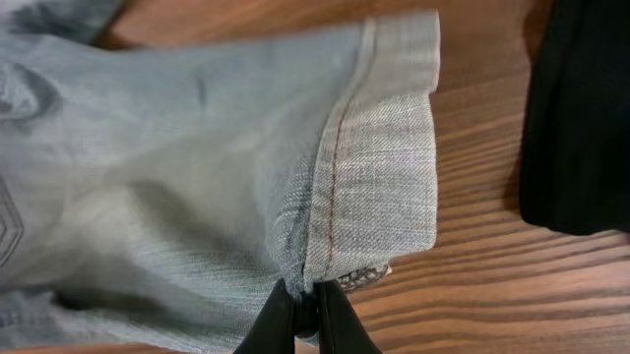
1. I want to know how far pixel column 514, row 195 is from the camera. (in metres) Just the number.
0.203
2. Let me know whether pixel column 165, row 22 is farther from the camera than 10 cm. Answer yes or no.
Yes
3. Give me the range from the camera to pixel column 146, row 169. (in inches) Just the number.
10.1
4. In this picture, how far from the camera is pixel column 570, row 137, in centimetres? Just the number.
18.5
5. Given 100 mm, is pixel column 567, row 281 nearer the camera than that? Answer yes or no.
No
